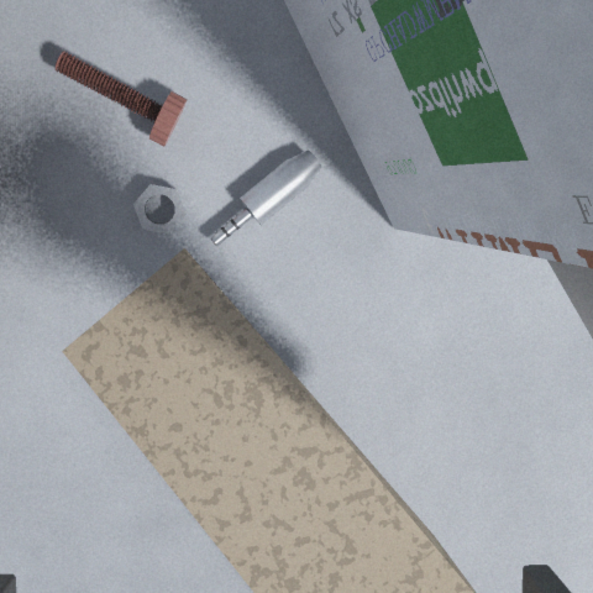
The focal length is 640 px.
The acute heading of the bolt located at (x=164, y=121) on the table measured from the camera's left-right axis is 28 deg.
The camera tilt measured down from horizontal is 76 deg.
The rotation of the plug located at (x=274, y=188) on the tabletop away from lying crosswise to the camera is 38 deg.
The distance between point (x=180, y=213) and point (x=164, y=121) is 26 mm.
